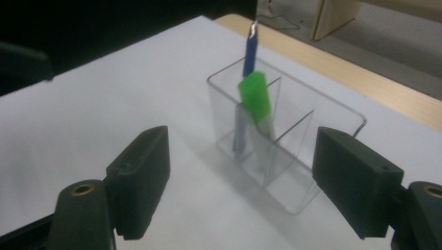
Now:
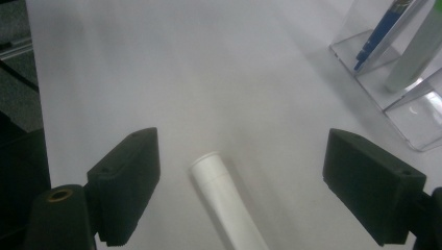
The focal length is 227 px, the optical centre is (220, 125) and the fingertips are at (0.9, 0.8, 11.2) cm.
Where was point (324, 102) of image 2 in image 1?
[218, 192]
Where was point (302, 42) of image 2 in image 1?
[194, 143]
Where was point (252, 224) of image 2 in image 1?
out of view
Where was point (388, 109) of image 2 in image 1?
[265, 185]
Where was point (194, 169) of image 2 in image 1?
out of view
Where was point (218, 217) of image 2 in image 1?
out of view
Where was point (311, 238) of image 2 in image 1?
out of view
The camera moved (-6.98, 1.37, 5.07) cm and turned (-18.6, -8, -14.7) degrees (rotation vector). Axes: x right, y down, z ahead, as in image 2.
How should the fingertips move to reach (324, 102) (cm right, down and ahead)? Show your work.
Same point in image 1: (218, 192)
Lens distortion: small
Without the rotation = (218, 192) rotated by (18.6, 8, 14.7) degrees = (242, 119)
Shift in x = 242 − 324 = -82 px
Pixels from centre = 242 − 220 = 22 px
Depth = (focal length × move right − pixels from centre × move ahead) / shift = (227 × (-6.98) − 22 × 5.07) / (-82) = (-1584.46 − 111.54) / (-82) = -1696 / (-82) = 20.7 cm
Right of the camera ≈ 9.6 cm
Down from the camera ≈ -2.1 cm
Offset = (right, down, depth) − fingertips = (9.6, -2.1, 20.7) − (0.9, 0.8, 11.2) = (8.7, -2.9, 9.5) cm
Between the fingers? no
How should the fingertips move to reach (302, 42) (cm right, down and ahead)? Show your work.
Same point in image 1: (194, 143)
Lens distortion: small
Without the rotation = (194, 143) rotated by (18.6, 8, 14.7) degrees = (231, 66)
Shift in x = 231 − 302 = -71 px
Pixels from centre = 231 − 220 = 11 px
Depth = (focal length × move right − pixels from centre × move ahead) / shift = (227 × (-6.98) − 11 × 5.07) / (-71) = (-1584.46 − 55.77) / (-71) = -1640.23 / (-71) = 23.1 cm
Right of the camera ≈ 8.5 cm
Down from the camera ≈ -8.6 cm
Offset = (right, down, depth) − fingertips = (8.5, -8.6, 23.1) − (0.9, 0.8, 11.2) = (7.6, -9.4, 11.9) cm
Between the fingers? no
